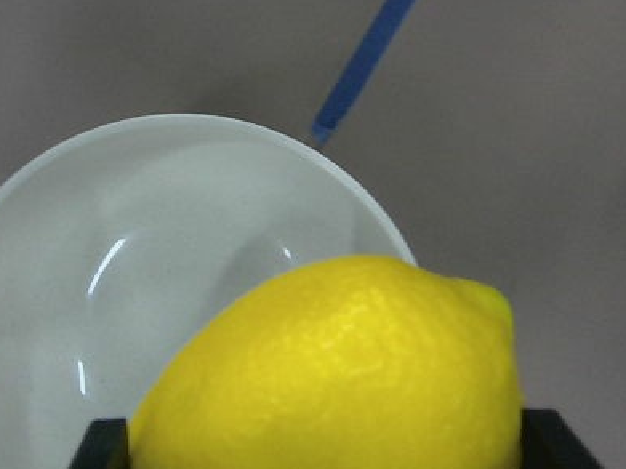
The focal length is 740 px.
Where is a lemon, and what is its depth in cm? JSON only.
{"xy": [337, 420], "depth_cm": 14.4}
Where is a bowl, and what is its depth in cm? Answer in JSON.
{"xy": [120, 240], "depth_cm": 28.2}
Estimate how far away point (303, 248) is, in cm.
28.1
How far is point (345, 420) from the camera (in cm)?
14.4
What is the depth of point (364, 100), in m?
0.290
